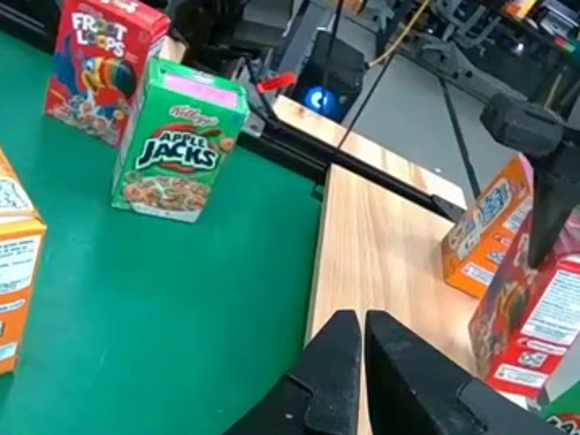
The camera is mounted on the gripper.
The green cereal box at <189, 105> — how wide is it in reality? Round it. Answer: approx. 3 inches
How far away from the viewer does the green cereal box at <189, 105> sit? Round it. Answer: approx. 15 inches
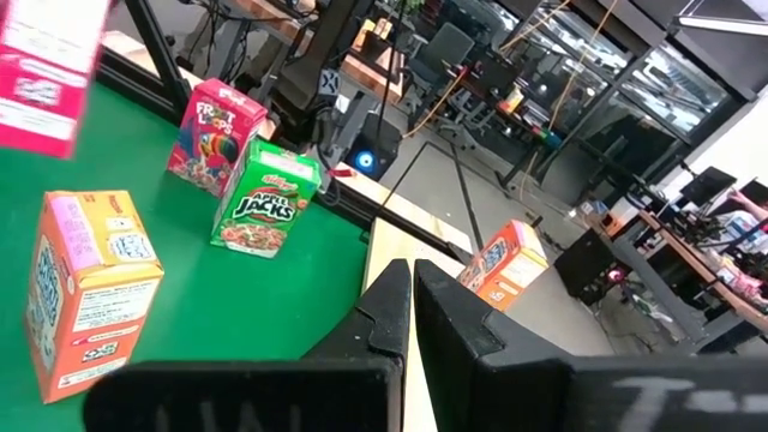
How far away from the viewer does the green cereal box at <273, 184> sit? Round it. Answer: approx. 15 inches
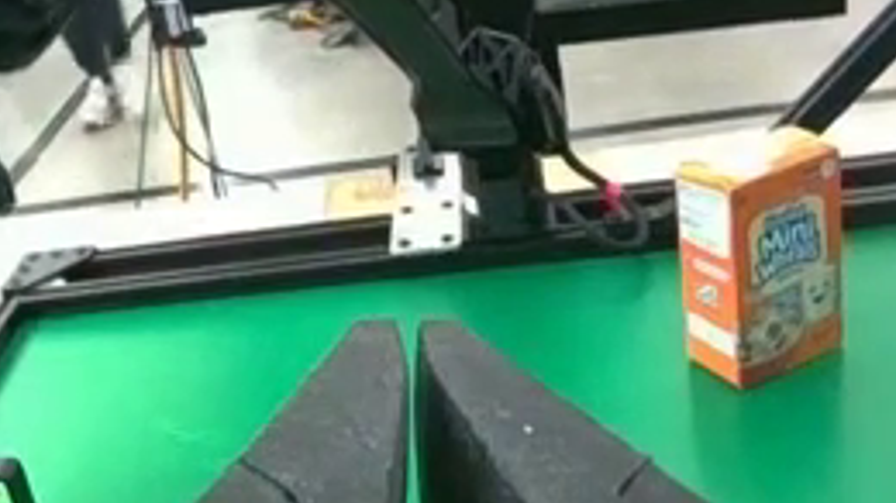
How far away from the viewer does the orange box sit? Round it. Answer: approx. 22 inches
